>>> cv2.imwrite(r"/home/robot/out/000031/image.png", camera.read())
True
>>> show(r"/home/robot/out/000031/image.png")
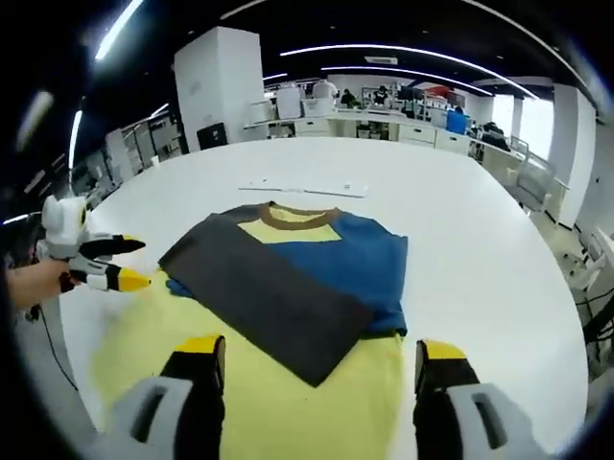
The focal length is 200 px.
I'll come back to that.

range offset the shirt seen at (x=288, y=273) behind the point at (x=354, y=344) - 6.7cm
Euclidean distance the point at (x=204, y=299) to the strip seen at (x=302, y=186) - 29.9cm
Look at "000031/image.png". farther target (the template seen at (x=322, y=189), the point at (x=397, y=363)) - the template seen at (x=322, y=189)
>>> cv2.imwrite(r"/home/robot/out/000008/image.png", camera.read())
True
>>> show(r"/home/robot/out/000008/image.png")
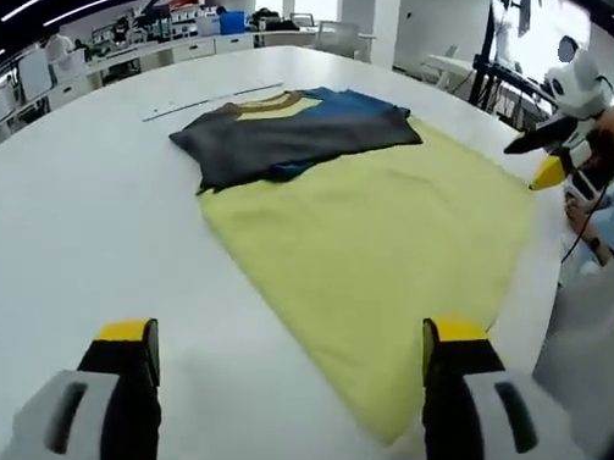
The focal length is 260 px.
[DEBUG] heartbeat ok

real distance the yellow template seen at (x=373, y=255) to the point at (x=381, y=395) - 10.1cm
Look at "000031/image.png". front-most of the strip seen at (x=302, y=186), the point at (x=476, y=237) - the point at (x=476, y=237)
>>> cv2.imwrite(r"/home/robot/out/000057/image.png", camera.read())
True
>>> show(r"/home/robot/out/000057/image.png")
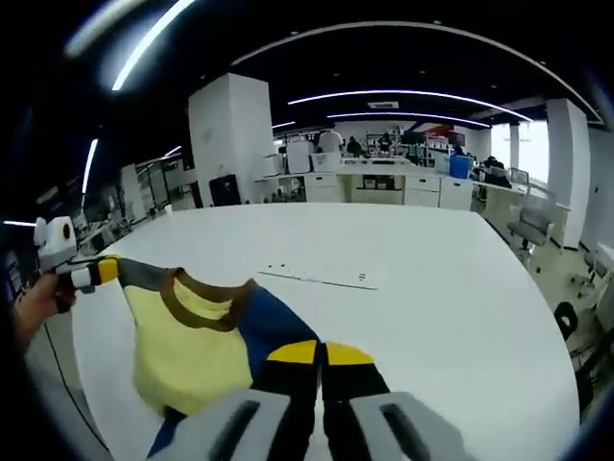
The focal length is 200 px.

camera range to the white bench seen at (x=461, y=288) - 33.5cm
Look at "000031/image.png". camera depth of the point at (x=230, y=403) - 11.7cm
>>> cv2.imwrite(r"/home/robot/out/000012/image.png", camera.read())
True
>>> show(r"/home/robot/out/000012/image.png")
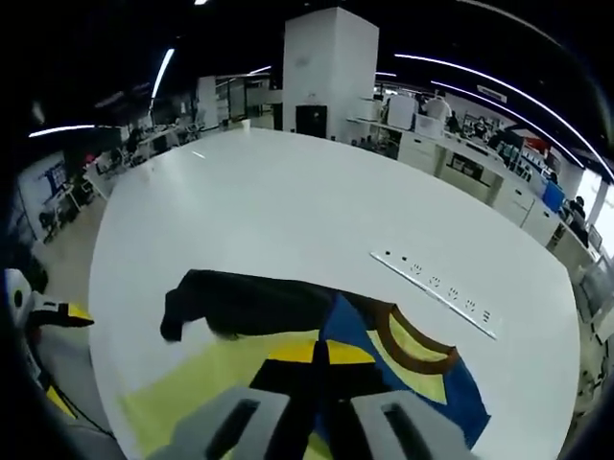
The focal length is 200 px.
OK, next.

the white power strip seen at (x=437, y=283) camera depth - 30.8cm
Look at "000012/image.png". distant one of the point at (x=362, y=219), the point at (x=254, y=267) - the point at (x=362, y=219)
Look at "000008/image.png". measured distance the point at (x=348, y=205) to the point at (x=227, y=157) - 13.6cm
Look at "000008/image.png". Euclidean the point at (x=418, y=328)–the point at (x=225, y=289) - 12.9cm
